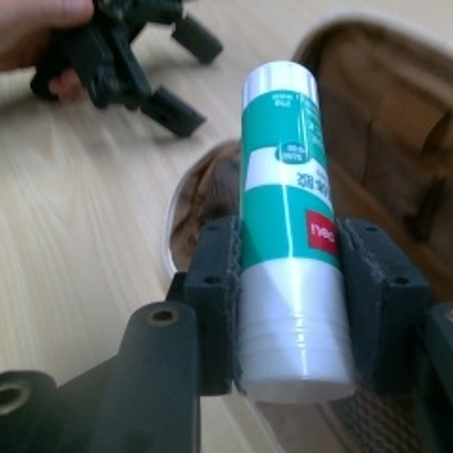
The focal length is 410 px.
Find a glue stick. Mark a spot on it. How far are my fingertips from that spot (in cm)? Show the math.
Where the fingertips would meet: pixel (284, 257), depth ≈ 11.2 cm
Glue stick: pixel (293, 340), depth ≈ 8.2 cm
Ahead = object depth - fingertip depth = 8.2 - 11.2 = -3.0 cm
Right of the fingertips ≈ -0.1 cm
Down from the fingertips ≈ 1.4 cm
Straight-line distance = √(ahead² + right² + down²) = √((-3.0)² + (-0.1)² + 1.4²) = 3.3 cm
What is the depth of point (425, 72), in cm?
14.6
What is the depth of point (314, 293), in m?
0.088
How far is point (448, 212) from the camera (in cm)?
17.2
